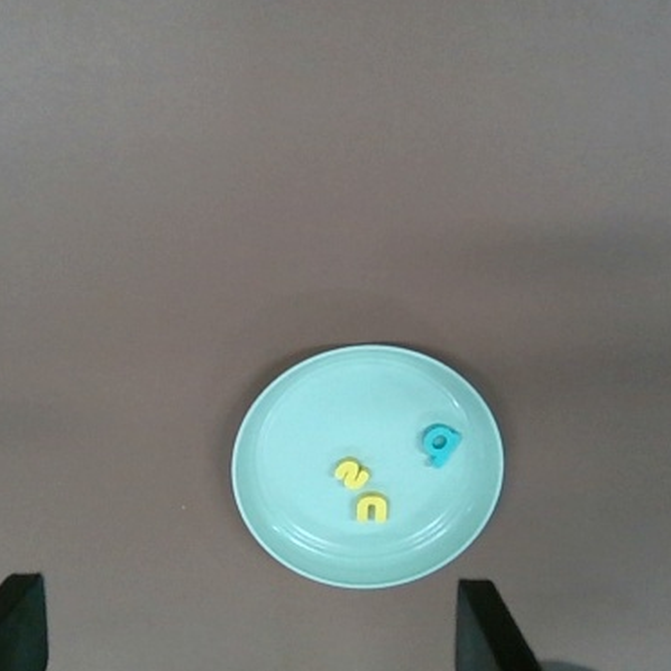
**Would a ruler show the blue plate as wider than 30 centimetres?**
No

